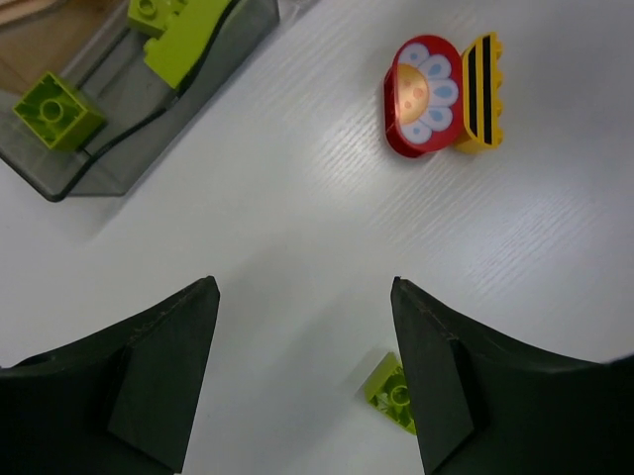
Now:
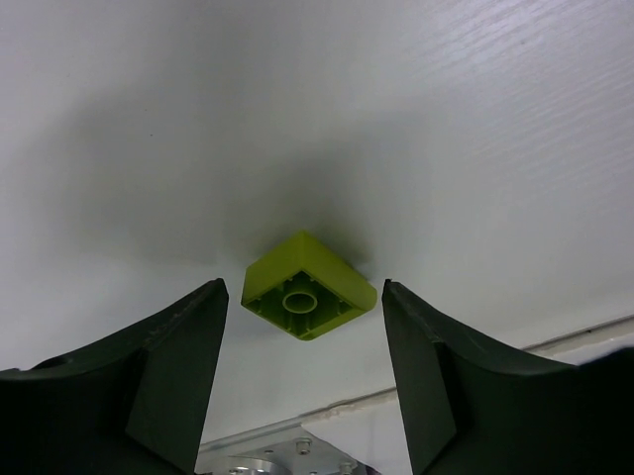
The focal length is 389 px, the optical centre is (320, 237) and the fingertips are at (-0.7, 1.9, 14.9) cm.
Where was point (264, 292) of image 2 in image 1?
[380, 389]
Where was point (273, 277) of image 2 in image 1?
[385, 376]
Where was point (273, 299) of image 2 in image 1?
[387, 398]
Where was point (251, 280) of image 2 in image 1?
[372, 382]
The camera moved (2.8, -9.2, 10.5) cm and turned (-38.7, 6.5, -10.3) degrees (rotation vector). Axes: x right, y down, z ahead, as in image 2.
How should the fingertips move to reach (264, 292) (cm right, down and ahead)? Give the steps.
Match in image 1: (380, 389)
Lens distortion: small
Without the rotation = (380, 389) rotated by (38.7, -6.5, 10.3) degrees = (330, 120)
Parallax in y = 120 - 292 = -172 px
Pixels from centre = 120 - 237 = -117 px
Depth = (focal length * move down - pixels from centre * move ahead) / parallax = (389 * (-9.2) - (-117) * 10.5) / (-172) = (-3578.8 - (-1228.5)) / (-172) = -2350.3 / (-172) = 13.7 cm
Right of the camera = (x - centre x) * depth / focal length = (264 - 320) * 13.7 / 389 = -2.0 cm
Down from the camera = (y - centre y) * depth / focal length = (292 - 237) * 13.7 / 389 = 1.9 cm
From the fingertips = (right, down, depth) - fingertips = (-2.0, 1.9, 13.7) - (-0.7, 1.9, 14.9) = (-1.3, 0.0, -1.2) cm
Between the fingers? yes
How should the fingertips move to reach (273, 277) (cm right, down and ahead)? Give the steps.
Match in image 1: (385, 376)
Lens distortion: small
Without the rotation = (385, 376) rotated by (38.7, -6.5, 10.3) degrees = (337, 109)
Parallax in y = 109 - 277 = -168 px
Pixels from centre = 109 - 237 = -128 px
Depth = (focal length * move down - pixels from centre * move ahead) / parallax = (389 * (-9.2) - (-128) * 10.5) / (-168) = (-3578.8 - (-1344)) / (-168) = -2234.8 / (-168) = 13.3 cm
Right of the camera = (x - centre x) * depth / focal length = (273 - 320) * 13.3 / 389 = -1.6 cm
Down from the camera = (y - centre y) * depth / focal length = (277 - 237) * 13.3 / 389 = 1.4 cm
From the fingertips = (right, down, depth) - fingertips = (-1.6, 1.4, 13.3) - (-0.7, 1.9, 14.9) = (-0.9, -0.5, -1.6) cm
Between the fingers? maybe
